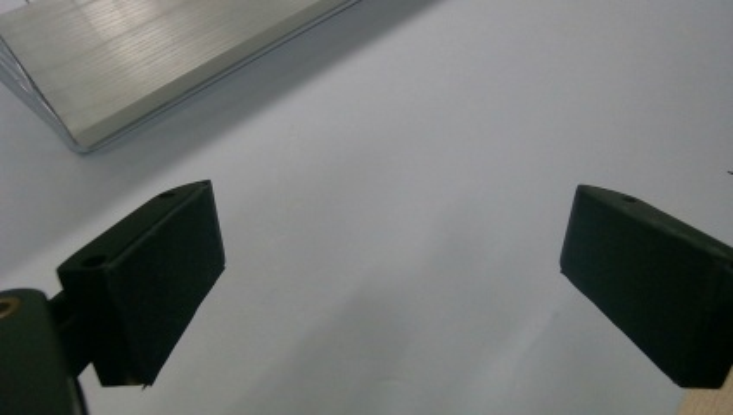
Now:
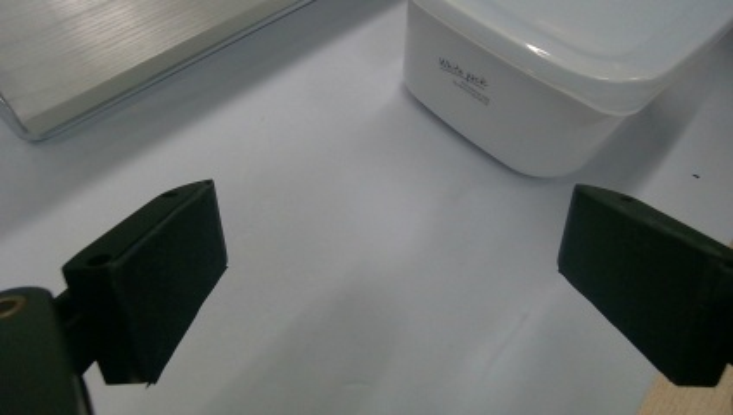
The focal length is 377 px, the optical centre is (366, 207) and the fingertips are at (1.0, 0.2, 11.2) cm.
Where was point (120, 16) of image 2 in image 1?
[158, 34]
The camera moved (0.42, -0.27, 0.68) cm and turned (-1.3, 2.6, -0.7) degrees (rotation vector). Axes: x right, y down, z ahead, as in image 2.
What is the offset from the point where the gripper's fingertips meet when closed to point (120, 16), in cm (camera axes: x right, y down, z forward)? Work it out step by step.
Match in image 1: (158, 34)
Lens distortion: small
With the camera's turn undone = (158, 34) rotated by (1.3, -2.6, 0.7) degrees = (135, 16)
Parallax in x = 135 - 120 = 15 px
Pixels from centre = 135 - 366 = -231 px
Depth = (focal length * move right - pixels from centre * move ahead) / parallax = (377 * 0.42 - (-231) * 0.68) / 15 = (158.34 - (-157.08)) / 15 = 315.42 / 15 = 21.0 cm
Right of the camera ~ -13.9 cm
Down from the camera ~ -10.8 cm
From the fingertips = (right, down, depth) - fingertips = (-13.9, -10.8, 21.0) - (1.0, 0.2, 11.2) = (-14.9, -11.0, 9.8) cm
If I closed now, would that point be between the fingertips? no
